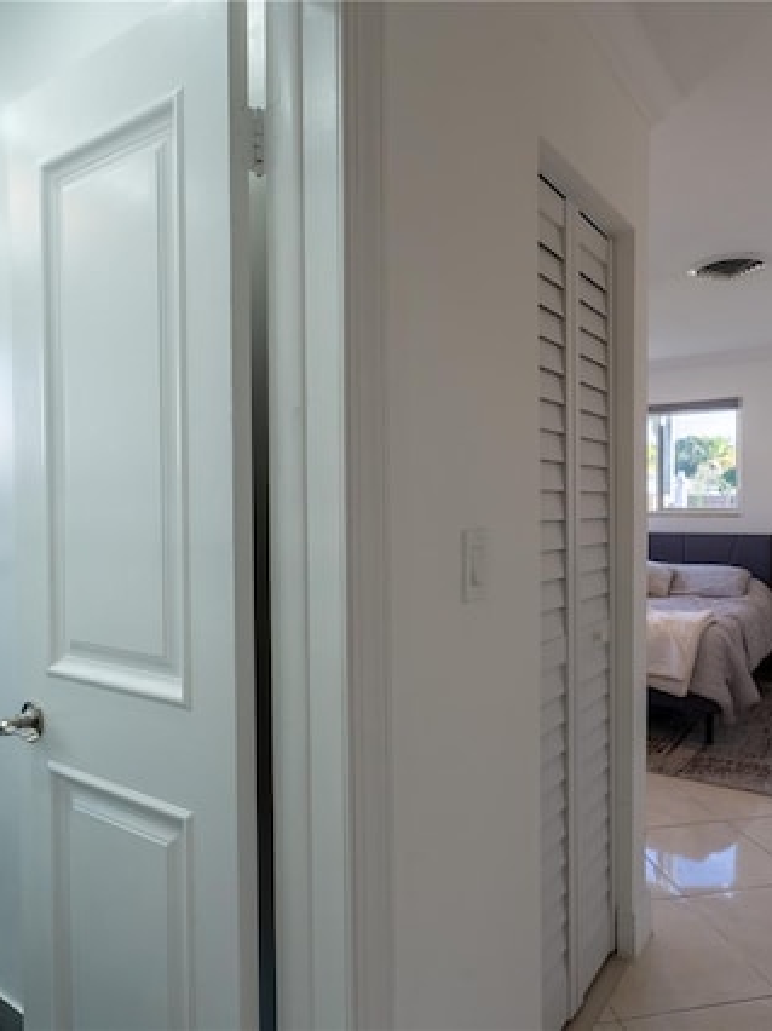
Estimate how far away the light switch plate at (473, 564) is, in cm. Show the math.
Opposite edges: (474, 527), (473, 602)
Real span ≈ 12.6 cm
Apparent span = sqrt((474 - 473)^2 + (602 - 527)^2) = 75 px
Focal length ≈ 690 px
Depth = focal length * real span / apparent span = 690 * 12.6 / 75 = 115.9 cm
